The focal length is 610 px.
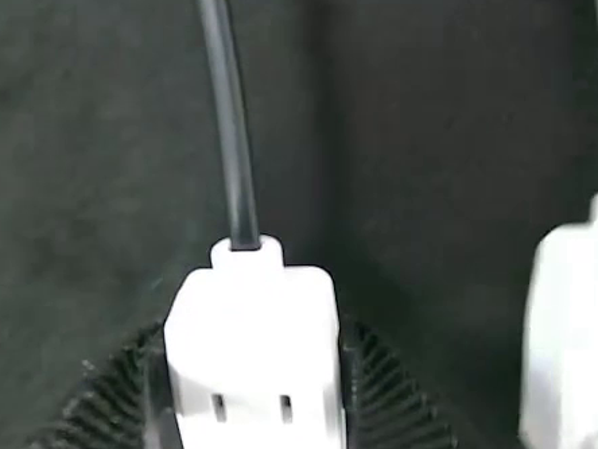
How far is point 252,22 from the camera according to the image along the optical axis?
4.54 inches

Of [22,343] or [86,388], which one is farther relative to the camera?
[22,343]

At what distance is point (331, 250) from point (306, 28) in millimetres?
43

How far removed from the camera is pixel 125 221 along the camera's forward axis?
125 millimetres

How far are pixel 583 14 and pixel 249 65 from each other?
0.203ft

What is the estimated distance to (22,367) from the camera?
0.439ft

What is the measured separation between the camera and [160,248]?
0.13 metres

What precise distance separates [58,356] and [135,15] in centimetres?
7.4

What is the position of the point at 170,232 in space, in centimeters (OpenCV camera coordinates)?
(-2.6, 0.2, 12.5)

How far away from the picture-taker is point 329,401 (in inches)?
4.15

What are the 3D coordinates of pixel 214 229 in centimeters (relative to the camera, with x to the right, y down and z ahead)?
(-1.7, 0.1, 12.5)

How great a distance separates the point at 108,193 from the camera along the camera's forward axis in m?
0.12

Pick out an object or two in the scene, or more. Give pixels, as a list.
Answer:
- black cable [218,89]

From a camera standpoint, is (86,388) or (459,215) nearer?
(86,388)

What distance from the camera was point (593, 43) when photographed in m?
0.12

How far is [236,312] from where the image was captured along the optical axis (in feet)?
0.34
